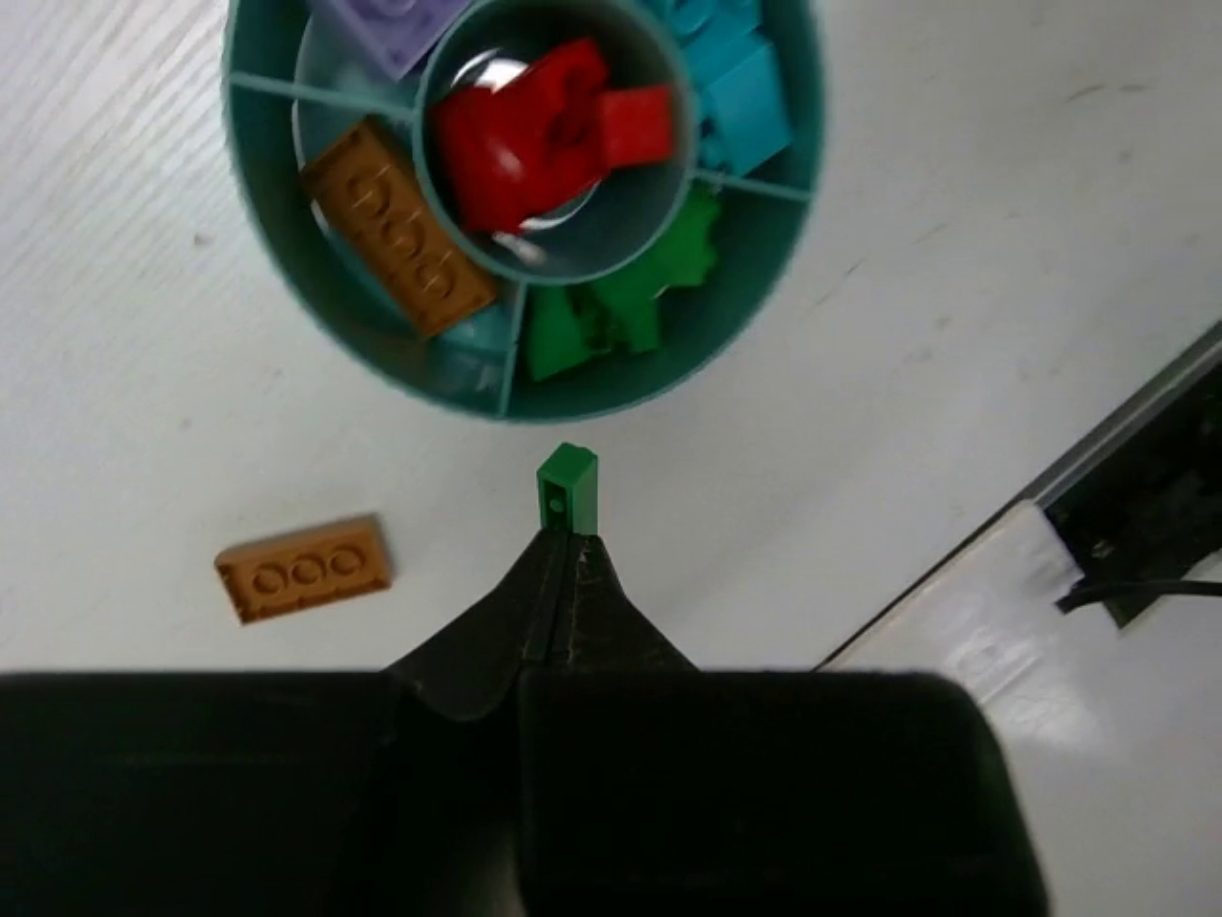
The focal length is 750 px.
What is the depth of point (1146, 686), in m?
0.45
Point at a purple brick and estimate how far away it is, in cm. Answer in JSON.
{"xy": [388, 33], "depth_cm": 18.8}
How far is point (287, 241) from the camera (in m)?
0.20
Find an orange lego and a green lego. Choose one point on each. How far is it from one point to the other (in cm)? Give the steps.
Orange lego: at (363, 182), depth ~ 22.6 cm
Green lego: at (569, 472), depth ~ 14.2 cm
Offset in the image plane ~ 10.9 cm
Depth offset = 22.6 - 14.2 = 8.4 cm
Straight-line distance = sqrt(offset in the image plane**2 + depth offset**2) = sqrt(10.9**2 + 8.4**2) = 13.8 cm
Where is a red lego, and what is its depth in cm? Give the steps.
Pixel: (634, 115)
Opposite edges: (599, 131), (671, 122)
Span in the image = sqrt((671 - 599)**2 + (131 - 122)**2) = 73 px
Real span ~ 1.7 cm
Depth = focal length * real span / span in the image = 750 * 1.7 / 73 = 17.5 cm
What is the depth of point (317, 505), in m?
0.31
